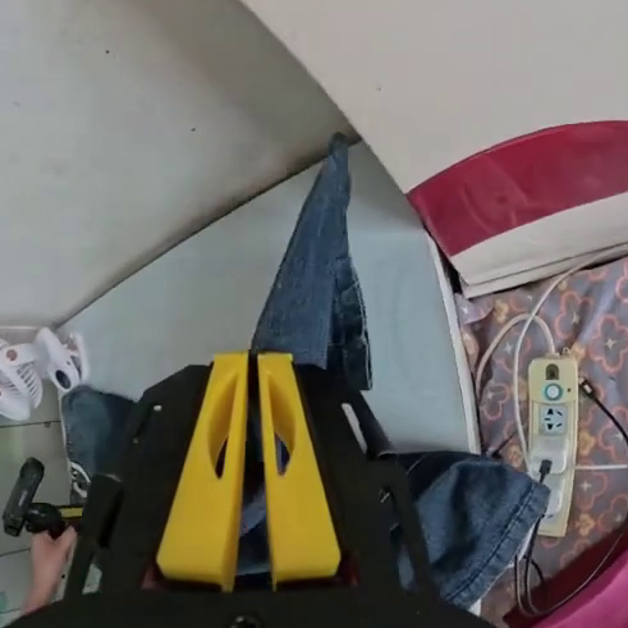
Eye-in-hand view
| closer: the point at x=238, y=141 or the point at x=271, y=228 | the point at x=238, y=141 |
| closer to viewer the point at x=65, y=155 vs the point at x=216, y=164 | the point at x=65, y=155 |
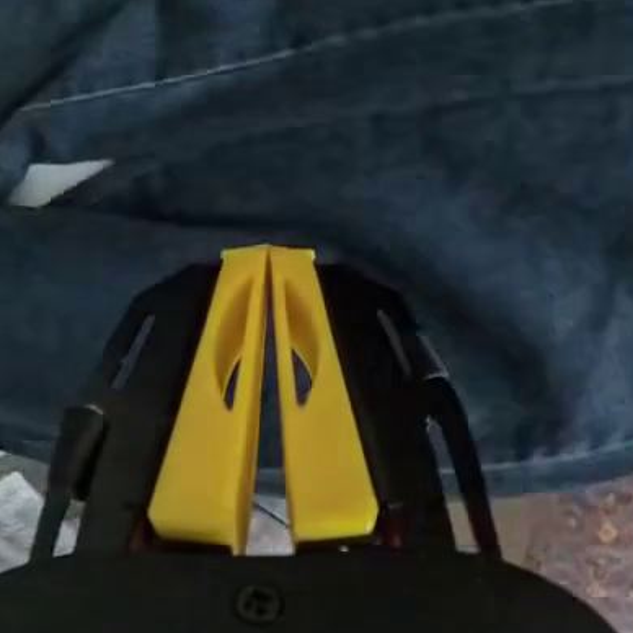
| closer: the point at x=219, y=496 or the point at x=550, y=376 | the point at x=219, y=496 |
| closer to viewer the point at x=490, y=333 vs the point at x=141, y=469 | the point at x=141, y=469 |
